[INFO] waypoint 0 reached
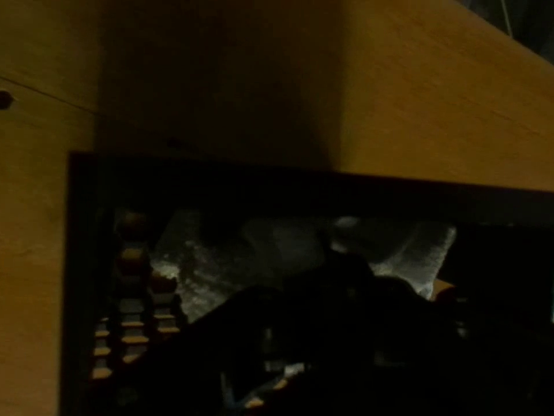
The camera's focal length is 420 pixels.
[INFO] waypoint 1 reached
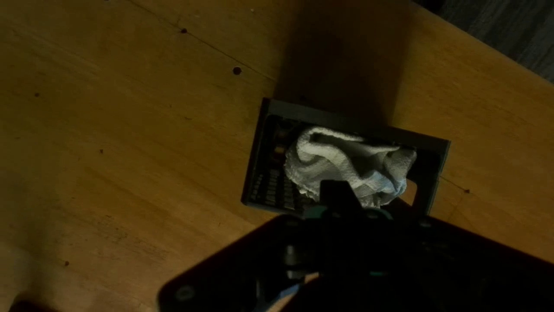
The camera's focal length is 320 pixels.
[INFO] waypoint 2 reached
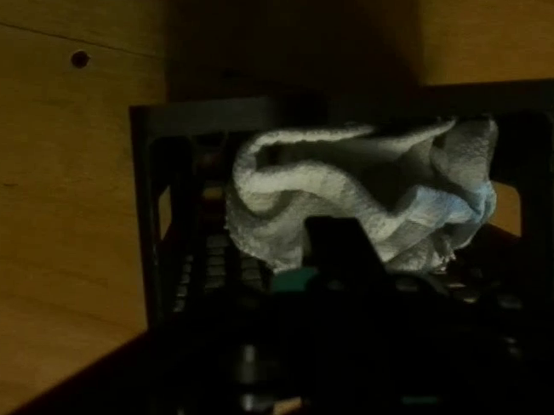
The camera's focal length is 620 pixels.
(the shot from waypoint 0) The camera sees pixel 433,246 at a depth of one hundred sixty-one millimetres.
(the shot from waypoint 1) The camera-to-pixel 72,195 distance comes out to three hundred seventy millimetres.
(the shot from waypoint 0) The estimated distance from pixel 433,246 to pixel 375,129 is one hundred eleven millimetres.
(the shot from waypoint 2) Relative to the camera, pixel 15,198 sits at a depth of three hundred twenty-two millimetres.
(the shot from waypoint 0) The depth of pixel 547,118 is three hundred three millimetres.
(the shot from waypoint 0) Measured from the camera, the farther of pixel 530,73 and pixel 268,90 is pixel 530,73.
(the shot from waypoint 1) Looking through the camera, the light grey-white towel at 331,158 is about two hundred forty-eight millimetres away.
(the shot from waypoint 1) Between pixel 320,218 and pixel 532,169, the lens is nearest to pixel 320,218.
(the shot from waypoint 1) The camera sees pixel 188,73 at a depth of three hundred forty-nine millimetres.
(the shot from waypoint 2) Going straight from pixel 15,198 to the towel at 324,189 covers one hundred eighty-seven millimetres.
